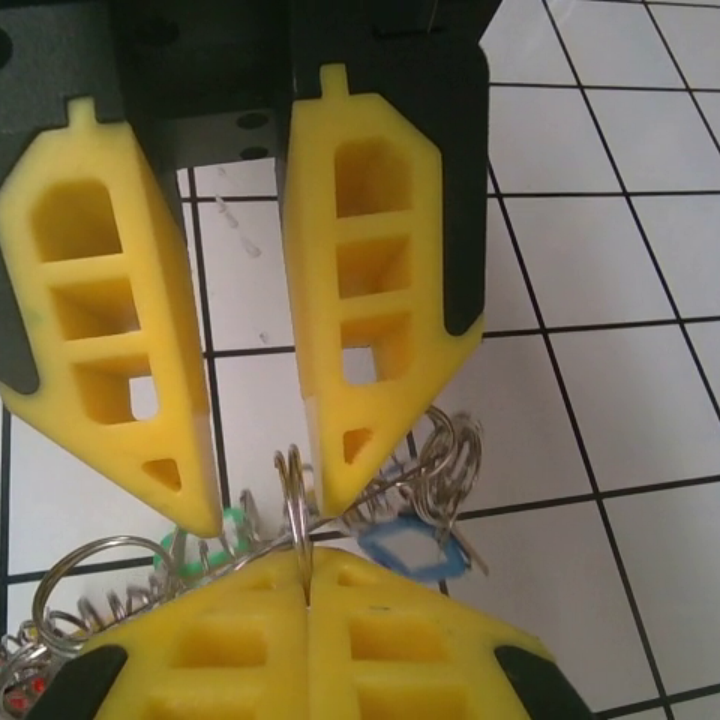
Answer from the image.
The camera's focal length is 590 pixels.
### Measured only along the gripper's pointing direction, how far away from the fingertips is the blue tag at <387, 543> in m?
Roughly 0.154 meters.

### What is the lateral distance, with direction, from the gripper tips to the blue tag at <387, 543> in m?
Right 0.043 meters.

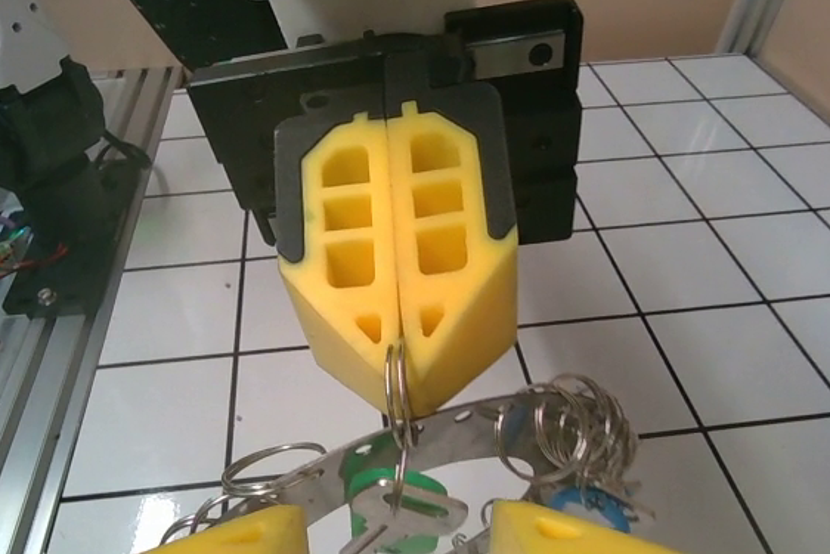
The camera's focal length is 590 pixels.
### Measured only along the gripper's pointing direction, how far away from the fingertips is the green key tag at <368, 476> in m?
Roughly 0.029 meters.

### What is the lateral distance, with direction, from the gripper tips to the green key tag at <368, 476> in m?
Left 0.006 meters.

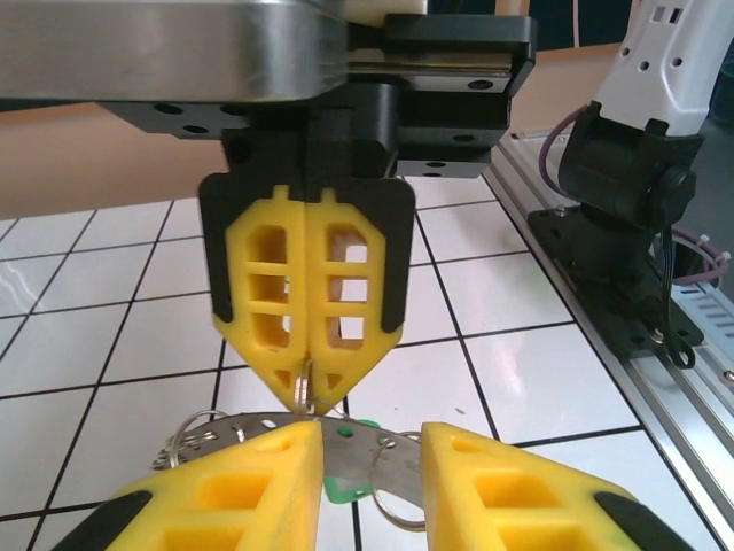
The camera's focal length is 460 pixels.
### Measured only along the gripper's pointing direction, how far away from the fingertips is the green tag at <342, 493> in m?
Roughly 0.020 meters.

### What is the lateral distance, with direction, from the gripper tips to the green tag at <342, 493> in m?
Left 0.008 meters.

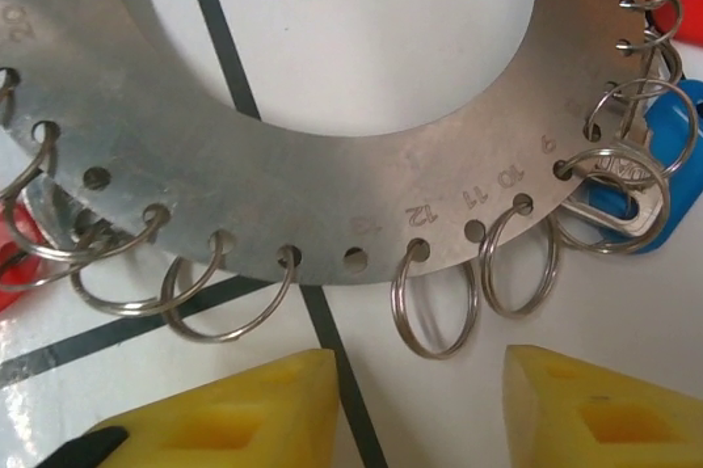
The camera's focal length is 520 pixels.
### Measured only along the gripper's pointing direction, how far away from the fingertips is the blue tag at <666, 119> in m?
Roughly 0.043 meters.

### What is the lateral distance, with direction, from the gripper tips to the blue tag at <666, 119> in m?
Right 0.056 meters.

